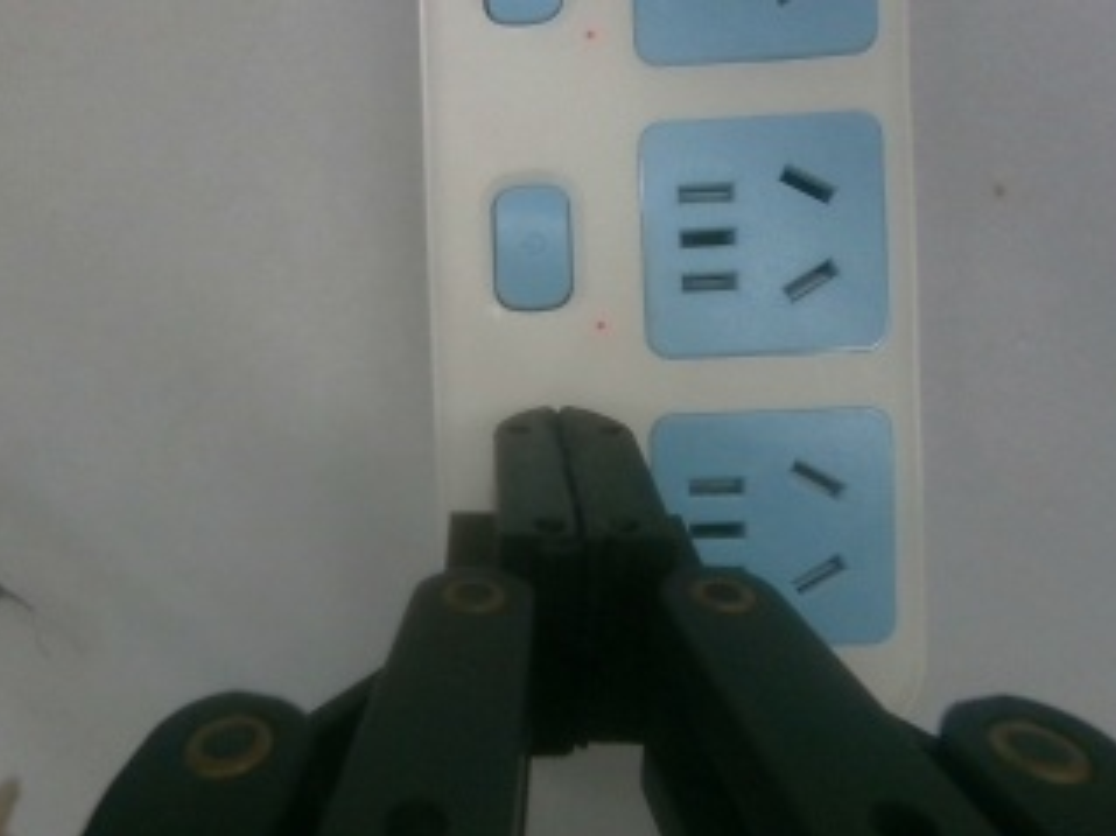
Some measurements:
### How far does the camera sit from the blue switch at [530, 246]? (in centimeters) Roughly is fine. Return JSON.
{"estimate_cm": 11}

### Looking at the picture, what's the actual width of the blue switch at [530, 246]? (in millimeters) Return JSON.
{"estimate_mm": 11}

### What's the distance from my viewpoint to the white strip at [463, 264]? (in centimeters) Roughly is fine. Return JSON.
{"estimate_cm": 11}

